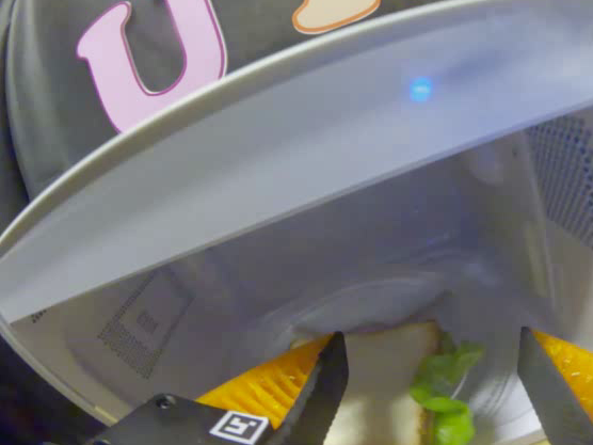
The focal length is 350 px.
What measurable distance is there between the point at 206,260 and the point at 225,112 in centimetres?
26.9

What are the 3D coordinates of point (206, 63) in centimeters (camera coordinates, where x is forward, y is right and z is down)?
(41.8, -14.7, -23.6)

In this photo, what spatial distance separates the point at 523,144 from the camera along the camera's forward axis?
0.113 m

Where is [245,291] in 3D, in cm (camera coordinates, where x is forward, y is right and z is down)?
(32.6, -5.3, 7.5)

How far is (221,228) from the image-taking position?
2.94 inches

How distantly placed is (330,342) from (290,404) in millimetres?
52

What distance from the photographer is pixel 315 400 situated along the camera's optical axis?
106 mm

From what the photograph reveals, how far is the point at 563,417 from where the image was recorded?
0.063m

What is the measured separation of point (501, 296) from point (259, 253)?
8.36 inches

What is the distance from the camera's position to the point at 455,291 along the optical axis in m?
0.239

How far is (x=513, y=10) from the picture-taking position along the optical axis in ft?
0.138

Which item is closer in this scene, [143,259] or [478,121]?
[478,121]

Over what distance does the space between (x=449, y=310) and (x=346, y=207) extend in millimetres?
133

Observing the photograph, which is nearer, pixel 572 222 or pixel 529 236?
pixel 572 222

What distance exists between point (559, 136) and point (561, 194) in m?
0.029

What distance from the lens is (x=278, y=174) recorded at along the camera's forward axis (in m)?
0.067

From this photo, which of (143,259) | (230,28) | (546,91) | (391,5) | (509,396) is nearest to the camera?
(546,91)

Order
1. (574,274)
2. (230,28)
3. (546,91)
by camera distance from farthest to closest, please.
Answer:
(230,28) > (574,274) > (546,91)

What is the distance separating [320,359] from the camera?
129 mm

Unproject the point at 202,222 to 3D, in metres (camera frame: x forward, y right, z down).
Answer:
(0.074, -0.022, 0.000)

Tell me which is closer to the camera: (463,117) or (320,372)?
(463,117)

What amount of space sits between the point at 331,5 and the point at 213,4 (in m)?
0.172

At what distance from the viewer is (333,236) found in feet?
1.019
